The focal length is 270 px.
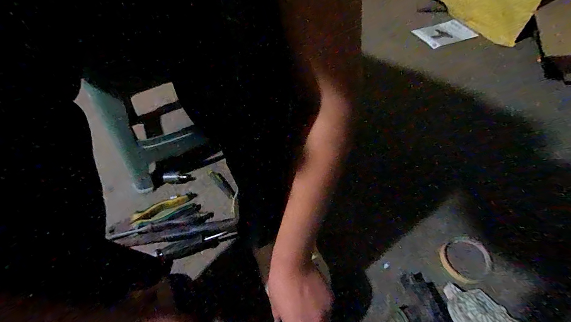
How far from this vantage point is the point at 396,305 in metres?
0.430

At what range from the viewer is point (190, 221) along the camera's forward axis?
0.554 m

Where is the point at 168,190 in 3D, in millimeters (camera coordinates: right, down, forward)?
(-266, 66, 609)

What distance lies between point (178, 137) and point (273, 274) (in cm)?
37.8

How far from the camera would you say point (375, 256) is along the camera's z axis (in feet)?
1.533

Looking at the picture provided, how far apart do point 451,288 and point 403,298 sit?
3.22 inches

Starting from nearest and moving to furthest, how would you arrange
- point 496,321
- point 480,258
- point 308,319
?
point 308,319, point 496,321, point 480,258

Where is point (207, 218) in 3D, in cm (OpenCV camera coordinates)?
(-16.3, 12.1, 55.9)

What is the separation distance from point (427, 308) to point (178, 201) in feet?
1.640

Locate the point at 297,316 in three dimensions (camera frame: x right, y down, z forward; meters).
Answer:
(0.015, 0.191, 0.330)

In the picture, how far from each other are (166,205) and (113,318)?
0.293 m

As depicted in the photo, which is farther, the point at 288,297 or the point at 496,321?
the point at 496,321

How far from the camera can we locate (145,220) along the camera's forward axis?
54.5 centimetres

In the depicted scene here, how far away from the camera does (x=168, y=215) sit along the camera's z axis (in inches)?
22.05

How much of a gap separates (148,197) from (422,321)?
22.36 inches

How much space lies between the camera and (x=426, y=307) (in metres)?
0.415

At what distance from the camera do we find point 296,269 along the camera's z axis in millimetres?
336

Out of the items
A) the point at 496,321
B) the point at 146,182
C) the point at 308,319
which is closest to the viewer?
the point at 308,319

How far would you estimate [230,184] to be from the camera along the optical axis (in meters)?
0.627

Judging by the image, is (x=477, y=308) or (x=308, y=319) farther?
(x=477, y=308)

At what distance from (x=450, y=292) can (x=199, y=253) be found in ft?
1.447

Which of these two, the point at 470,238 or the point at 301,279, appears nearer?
the point at 301,279

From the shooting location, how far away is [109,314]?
11.80 inches
